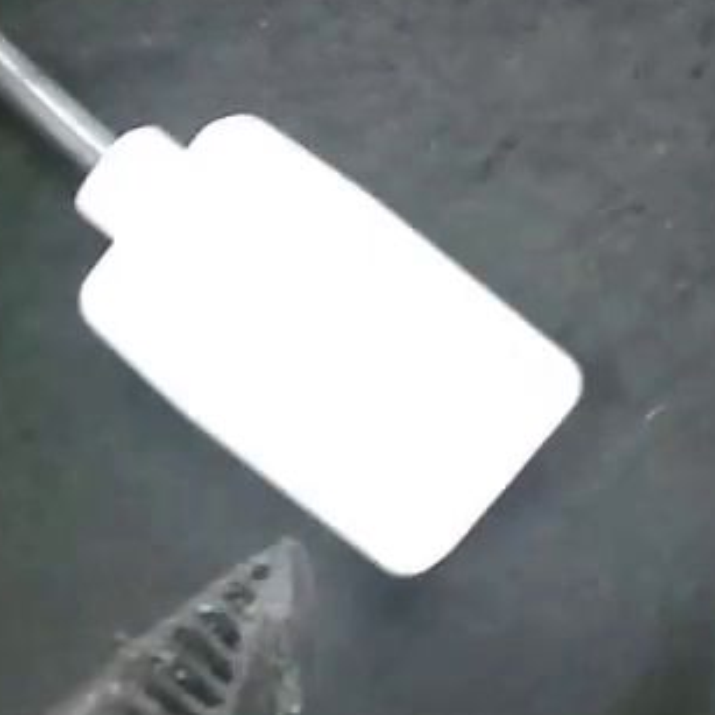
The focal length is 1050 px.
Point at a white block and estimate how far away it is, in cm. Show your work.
Pixel: (334, 334)
Opposite edges: (101, 162), (503, 487)
Span in the image = sqrt((503 - 101)^2 + (487 - 162)^2) = 517 px
Real span ≈ 5.6 cm
Depth = focal length * real span / span in the image = 1050 * 5.6 / 517 = 11.4 cm
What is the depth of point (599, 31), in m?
0.127
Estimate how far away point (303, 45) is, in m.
0.124
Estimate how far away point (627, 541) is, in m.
0.139
